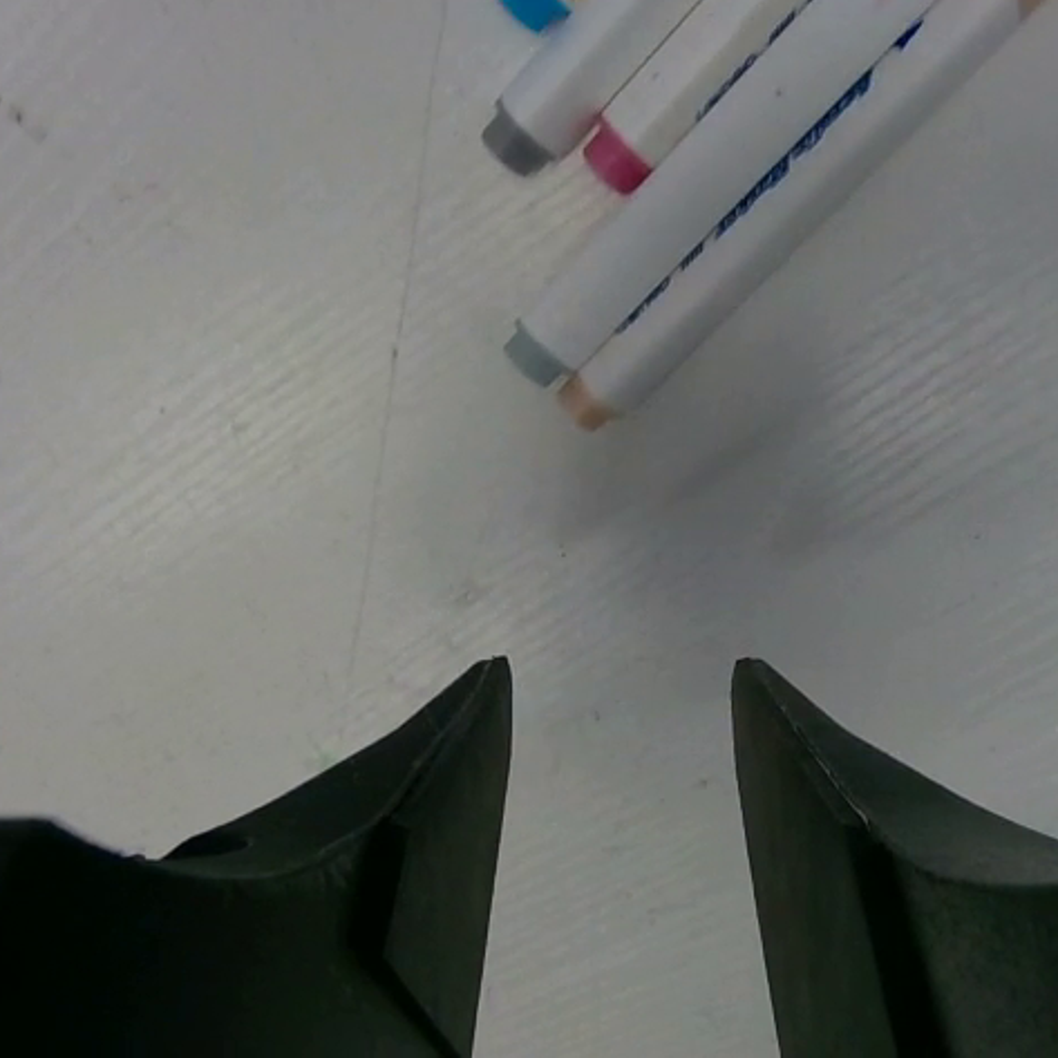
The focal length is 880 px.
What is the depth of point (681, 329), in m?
0.153
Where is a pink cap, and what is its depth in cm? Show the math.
Pixel: (607, 153)
Endpoints: (591, 139), (639, 186)
Size in the image = √((639 - 591)² + (186 - 139)²) = 67 px
True size ≈ 1.1 cm
Depth = focal length × true size / size in the image = 880 × 1.1 / 67 = 14.4 cm
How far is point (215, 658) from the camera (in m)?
0.195
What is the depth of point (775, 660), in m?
0.182
